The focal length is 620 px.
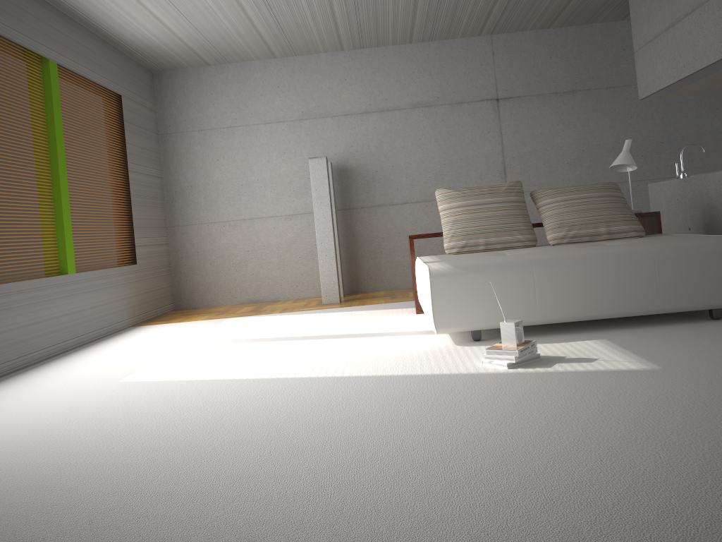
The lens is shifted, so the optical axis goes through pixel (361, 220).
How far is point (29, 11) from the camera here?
17.5ft

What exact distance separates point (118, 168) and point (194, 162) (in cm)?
128

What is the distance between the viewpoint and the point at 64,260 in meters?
5.56

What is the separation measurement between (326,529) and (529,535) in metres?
0.54

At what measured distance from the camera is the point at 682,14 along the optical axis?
591 cm

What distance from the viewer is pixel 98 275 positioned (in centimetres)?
612

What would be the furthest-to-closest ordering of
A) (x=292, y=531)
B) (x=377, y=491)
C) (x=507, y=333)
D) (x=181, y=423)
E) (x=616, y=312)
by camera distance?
(x=616, y=312) > (x=507, y=333) > (x=181, y=423) > (x=377, y=491) > (x=292, y=531)

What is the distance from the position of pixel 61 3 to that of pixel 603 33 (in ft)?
20.6

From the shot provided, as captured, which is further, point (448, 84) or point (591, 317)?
point (448, 84)

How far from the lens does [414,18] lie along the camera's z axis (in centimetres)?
710

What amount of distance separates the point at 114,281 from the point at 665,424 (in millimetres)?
5580

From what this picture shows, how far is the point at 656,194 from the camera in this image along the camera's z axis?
6.86 meters

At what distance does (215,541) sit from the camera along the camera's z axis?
1.70 meters

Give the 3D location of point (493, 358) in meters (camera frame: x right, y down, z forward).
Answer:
(0.71, 0.74, 3.37)

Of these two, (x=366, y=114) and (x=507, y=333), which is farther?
(x=366, y=114)

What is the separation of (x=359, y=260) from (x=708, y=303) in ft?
15.3

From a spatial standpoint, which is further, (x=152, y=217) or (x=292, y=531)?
(x=152, y=217)

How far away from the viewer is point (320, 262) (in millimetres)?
7126

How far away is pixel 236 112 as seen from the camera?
815cm

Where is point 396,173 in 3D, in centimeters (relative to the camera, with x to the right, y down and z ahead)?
(46, -61, 805)

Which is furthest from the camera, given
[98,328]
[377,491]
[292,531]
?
[98,328]

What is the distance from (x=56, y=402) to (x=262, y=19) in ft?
14.8

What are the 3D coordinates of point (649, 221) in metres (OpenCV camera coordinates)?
(2.64, 0.01, 5.72)
